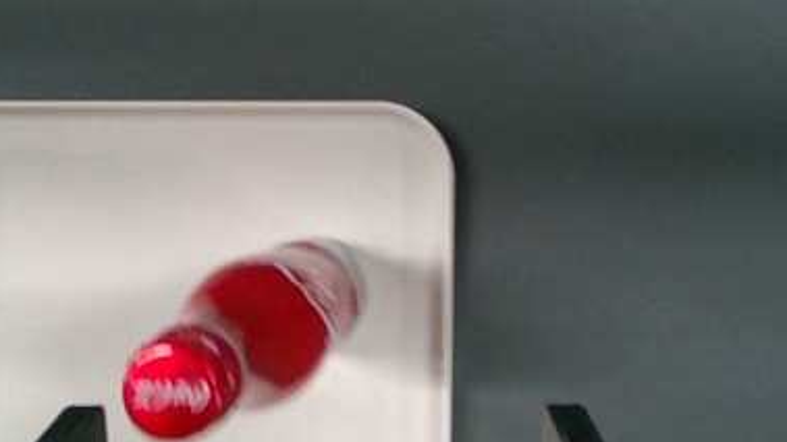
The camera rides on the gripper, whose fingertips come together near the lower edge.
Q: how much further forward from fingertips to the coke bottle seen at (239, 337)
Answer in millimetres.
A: Approx. 75 millimetres.
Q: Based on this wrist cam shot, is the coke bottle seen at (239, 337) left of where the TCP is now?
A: Yes.
